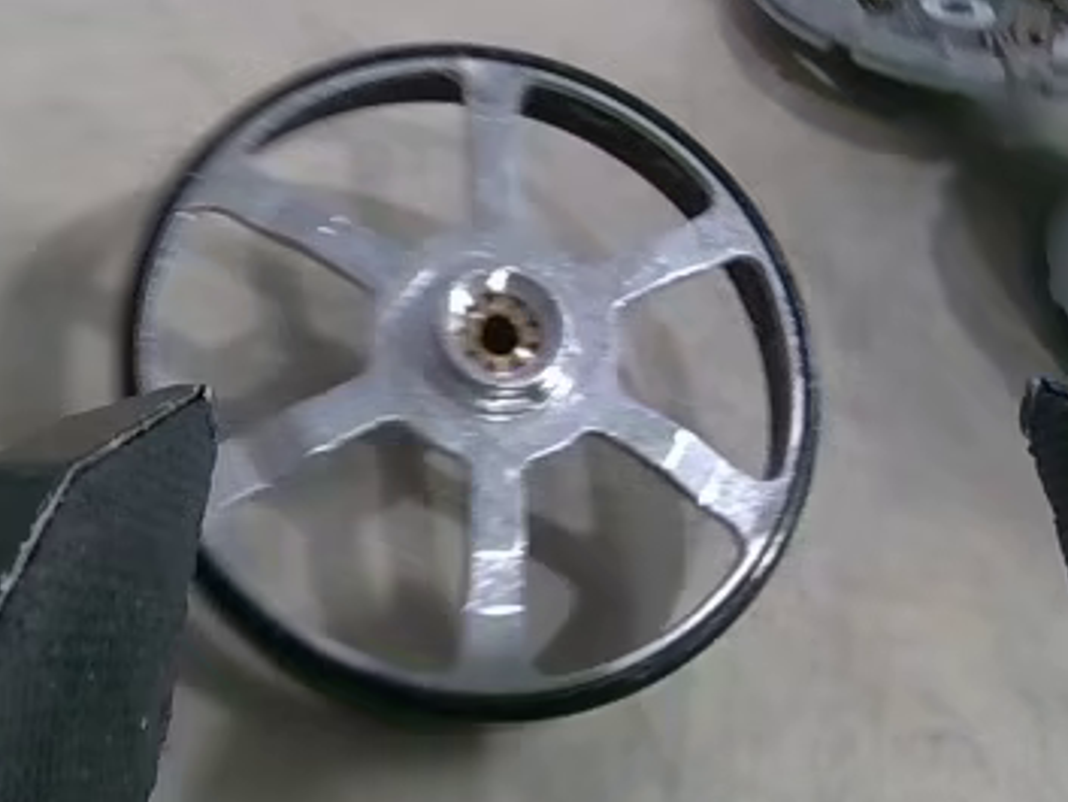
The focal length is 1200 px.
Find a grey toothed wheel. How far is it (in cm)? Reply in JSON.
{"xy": [954, 4], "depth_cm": 26.7}
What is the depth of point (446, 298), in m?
0.151
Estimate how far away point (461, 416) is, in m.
0.148
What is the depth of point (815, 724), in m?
0.157
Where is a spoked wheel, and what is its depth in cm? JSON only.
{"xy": [497, 328], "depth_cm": 15.4}
